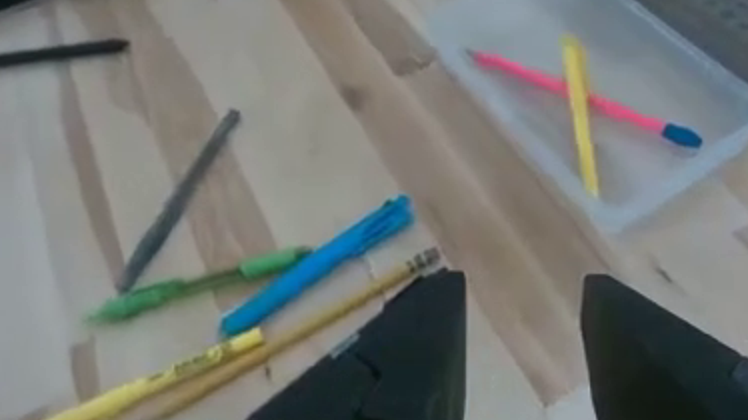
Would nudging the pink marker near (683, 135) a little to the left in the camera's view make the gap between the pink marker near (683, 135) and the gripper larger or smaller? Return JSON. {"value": "smaller"}
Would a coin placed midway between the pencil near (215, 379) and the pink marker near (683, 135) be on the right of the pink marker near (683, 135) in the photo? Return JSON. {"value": "no"}
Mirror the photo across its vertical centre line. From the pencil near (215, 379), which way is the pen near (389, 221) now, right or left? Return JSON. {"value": "left"}
